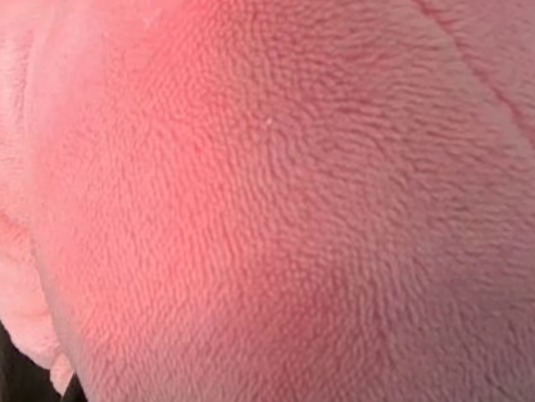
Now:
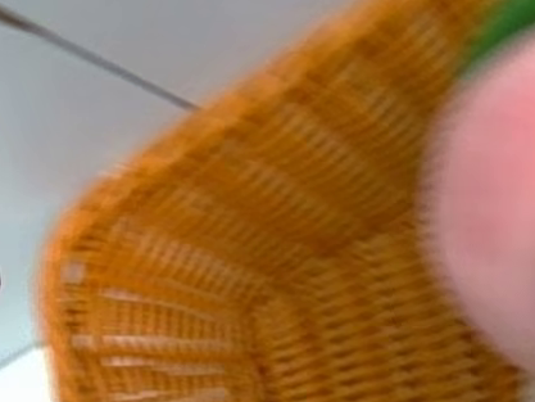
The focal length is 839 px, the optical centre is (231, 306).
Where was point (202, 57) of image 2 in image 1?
out of view
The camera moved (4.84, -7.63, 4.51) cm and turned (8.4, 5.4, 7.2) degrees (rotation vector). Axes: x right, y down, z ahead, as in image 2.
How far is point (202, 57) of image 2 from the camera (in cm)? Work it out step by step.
In image 1: out of view, so can't triangulate
Estimated depth ≈ 25.1 cm
